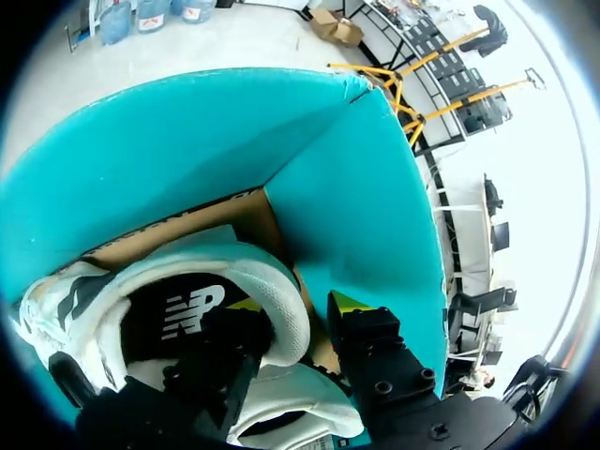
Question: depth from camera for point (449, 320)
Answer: approx. 137.8 centimeters

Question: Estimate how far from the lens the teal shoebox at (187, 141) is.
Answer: approx. 5.5 centimeters

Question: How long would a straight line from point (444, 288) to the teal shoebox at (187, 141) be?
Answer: approx. 12.9 centimeters

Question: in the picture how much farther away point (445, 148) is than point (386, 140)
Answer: approx. 175.9 centimeters

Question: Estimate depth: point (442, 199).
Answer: approx. 220.0 centimeters

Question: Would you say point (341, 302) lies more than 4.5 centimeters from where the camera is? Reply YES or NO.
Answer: YES

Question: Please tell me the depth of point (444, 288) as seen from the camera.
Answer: approx. 7.8 centimeters

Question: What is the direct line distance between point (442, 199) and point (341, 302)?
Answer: approx. 283.9 centimeters

